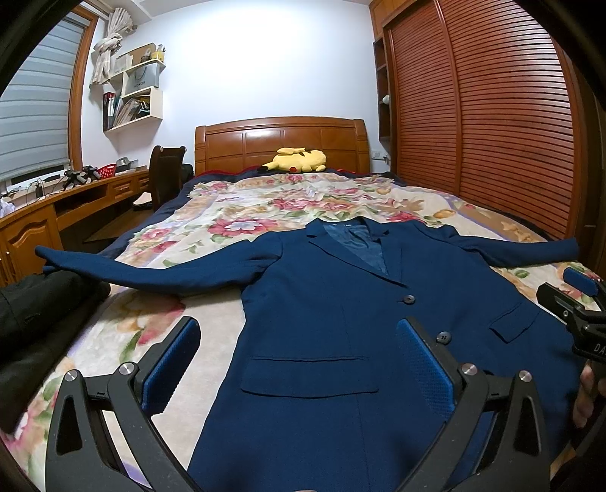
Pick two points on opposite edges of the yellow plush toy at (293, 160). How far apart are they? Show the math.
Physical size ≈ 37.7 cm
Edges: (272, 160), (326, 160)
Size in the image = 326 - 272 = 54 px
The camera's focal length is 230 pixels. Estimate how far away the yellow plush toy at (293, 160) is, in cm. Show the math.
Depth = focal length × physical size / size in the image = 230 × 37.7 / 54 = 160.6 cm
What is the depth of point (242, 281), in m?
0.346
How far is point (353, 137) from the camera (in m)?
1.715
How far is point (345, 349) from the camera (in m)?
0.230
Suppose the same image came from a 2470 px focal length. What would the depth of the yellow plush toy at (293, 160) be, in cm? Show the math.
Depth = focal length × physical size / size in the image = 2470 × 37.7 / 54 = 1724.4 cm
